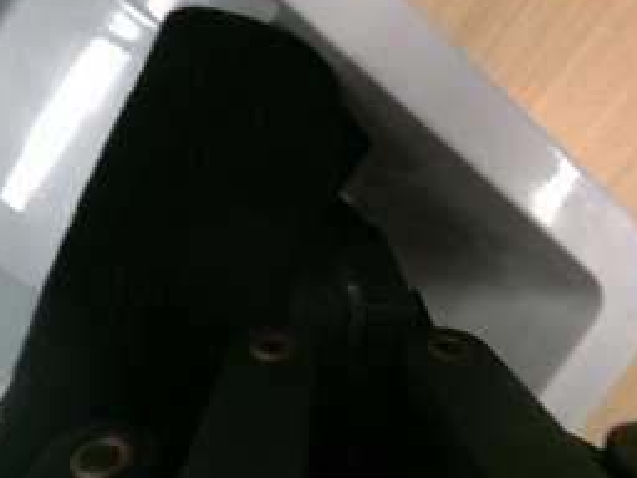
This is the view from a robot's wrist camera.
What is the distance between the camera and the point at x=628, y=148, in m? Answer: approximately 0.166 meters
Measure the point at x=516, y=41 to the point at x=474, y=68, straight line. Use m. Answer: approximately 0.099 meters
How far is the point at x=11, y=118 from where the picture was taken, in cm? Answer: approximately 12.3 centimeters
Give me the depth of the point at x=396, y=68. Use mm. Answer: approximately 63 millimeters
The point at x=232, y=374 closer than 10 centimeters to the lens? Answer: yes
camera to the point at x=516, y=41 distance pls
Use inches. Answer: approximately 5.9 inches
